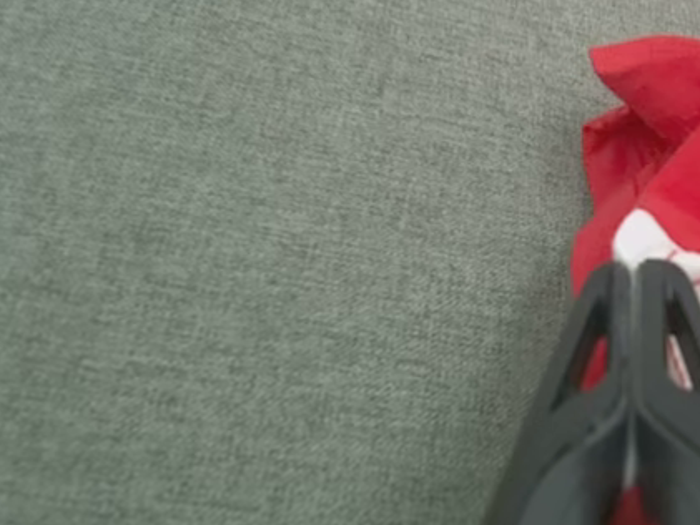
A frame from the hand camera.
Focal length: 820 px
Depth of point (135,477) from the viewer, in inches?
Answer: Its depth is about 5.4in.
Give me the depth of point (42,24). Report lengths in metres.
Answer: It's about 0.186m away.
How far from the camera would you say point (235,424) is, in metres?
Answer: It's 0.143m away.
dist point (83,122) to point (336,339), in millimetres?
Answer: Approximately 64mm.
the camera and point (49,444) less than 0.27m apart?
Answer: Yes
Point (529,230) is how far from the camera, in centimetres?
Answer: It's roughly 16.6cm from the lens.
